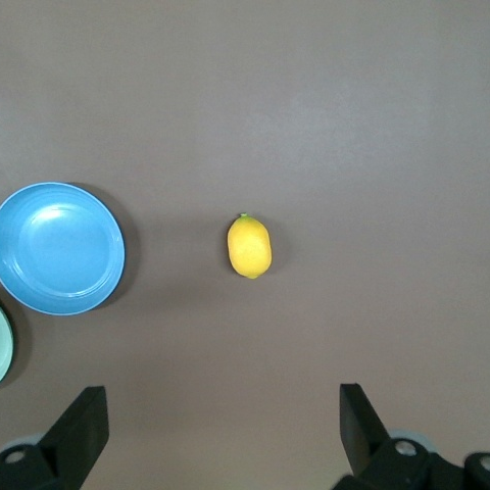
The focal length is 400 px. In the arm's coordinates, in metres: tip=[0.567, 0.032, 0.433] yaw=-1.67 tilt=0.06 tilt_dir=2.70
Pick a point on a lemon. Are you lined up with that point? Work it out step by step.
Lemon: at (249, 244)
Going straight down, the gripper lands at: (245, 243)
Offset right in the picture ≈ 0.005 m
Offset up in the picture ≈ -0.001 m
Picture right, in the arm's axes = (cos(yaw), sin(yaw)) = (cos(-1.67), sin(-1.67)) = (-0.099, -0.995)
Picture up, in the arm's axes = (-sin(yaw), cos(yaw)) = (0.995, -0.099)
Move = offset right * picture right + offset up * picture up = 0.005 * (-0.099, -0.995) + (-0.001) * (0.995, -0.099) = (-0.001, -0.005) m
Target = tip + move = (0.567, 0.032) + (-0.001, -0.005) = (0.566, 0.027) m
Distance to move = sqrt((-0.001)^2 + (-0.005)^2) = 0.005 m
Lined up (within 0.02 m)? 0.005 < 0.02, so yes
